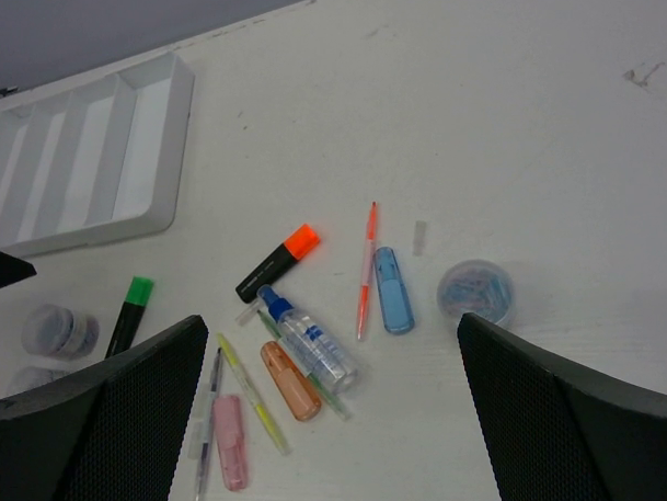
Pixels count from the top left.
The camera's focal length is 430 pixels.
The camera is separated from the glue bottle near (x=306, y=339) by three hundred ninety-nine millimetres.
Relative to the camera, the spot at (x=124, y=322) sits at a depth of four hundred ninety-four millimetres.
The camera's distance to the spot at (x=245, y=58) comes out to six hundred twenty millimetres.
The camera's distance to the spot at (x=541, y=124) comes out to four hundred twenty-six millimetres.
